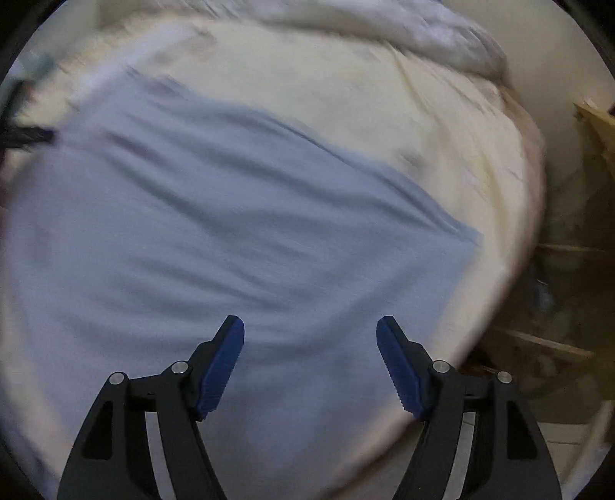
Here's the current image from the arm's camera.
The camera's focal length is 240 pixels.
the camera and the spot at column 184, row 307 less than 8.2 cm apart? nope
